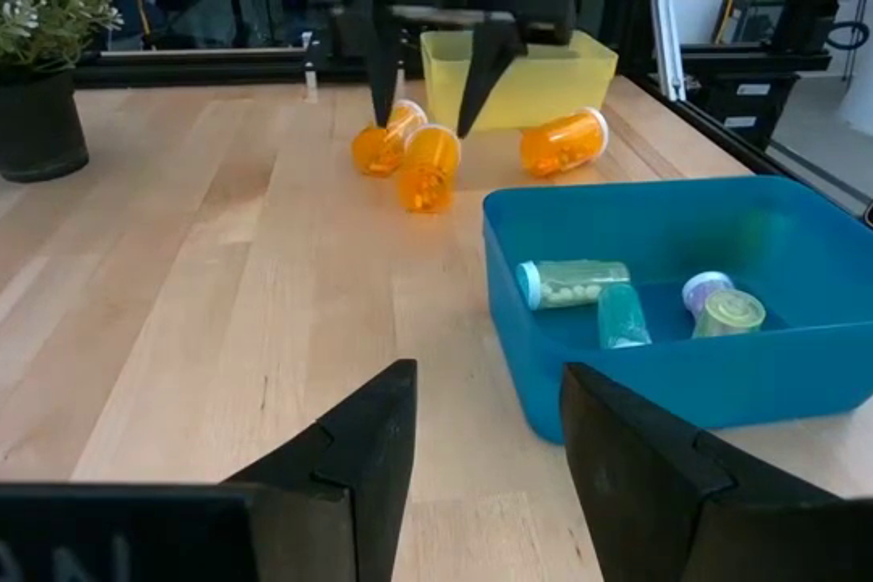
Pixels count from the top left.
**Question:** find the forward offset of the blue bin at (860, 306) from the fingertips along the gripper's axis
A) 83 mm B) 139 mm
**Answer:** B)

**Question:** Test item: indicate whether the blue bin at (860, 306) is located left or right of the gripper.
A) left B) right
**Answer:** B)

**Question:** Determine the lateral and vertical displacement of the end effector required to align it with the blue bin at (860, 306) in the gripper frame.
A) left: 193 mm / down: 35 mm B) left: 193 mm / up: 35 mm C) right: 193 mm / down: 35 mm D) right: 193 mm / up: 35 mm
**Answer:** C)

